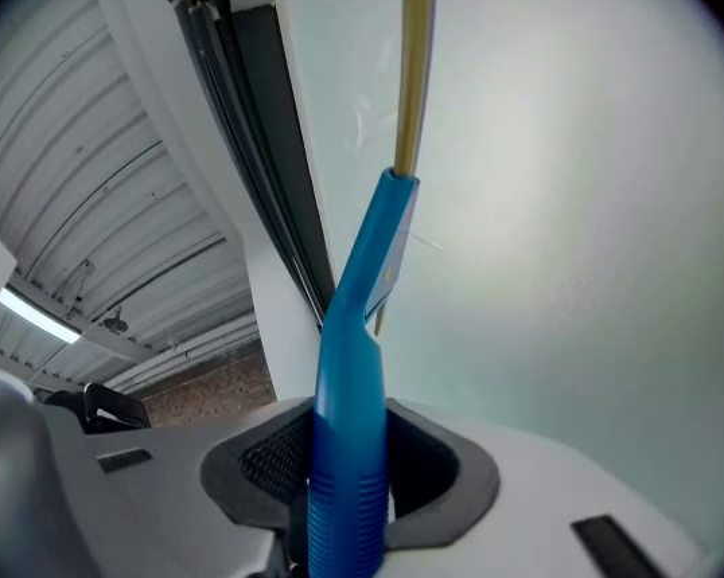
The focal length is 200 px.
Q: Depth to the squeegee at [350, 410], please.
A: Approx. 0.07 m.
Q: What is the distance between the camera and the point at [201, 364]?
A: Approx. 1.74 m.
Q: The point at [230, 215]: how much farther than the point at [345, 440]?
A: Approx. 0.89 m.
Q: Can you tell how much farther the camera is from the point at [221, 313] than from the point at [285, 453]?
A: Approx. 1.75 m.
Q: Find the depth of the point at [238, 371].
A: Approx. 1.73 m.
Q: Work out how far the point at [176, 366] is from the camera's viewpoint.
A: Approx. 1.54 m.
